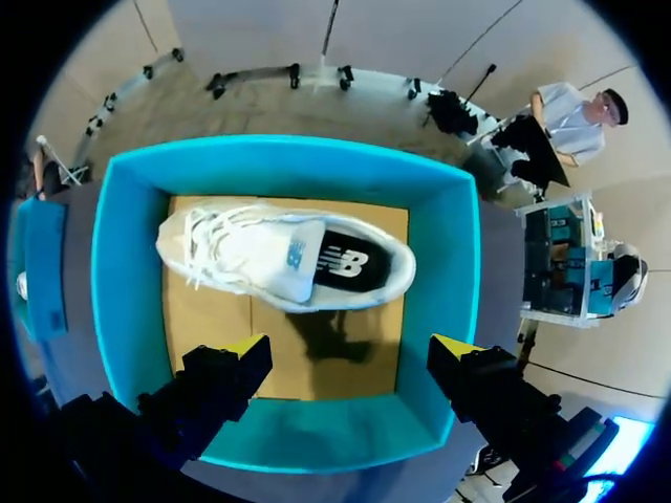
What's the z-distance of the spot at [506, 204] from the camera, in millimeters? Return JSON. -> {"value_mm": 1399}
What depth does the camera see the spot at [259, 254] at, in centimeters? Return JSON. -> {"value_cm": 16.5}
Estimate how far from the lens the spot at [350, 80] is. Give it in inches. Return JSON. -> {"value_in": 39.8}
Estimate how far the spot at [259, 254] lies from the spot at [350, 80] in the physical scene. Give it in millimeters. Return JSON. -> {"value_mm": 1362}
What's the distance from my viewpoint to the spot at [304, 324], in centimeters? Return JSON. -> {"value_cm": 27.3}
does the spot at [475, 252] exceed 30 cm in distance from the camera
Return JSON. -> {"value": false}
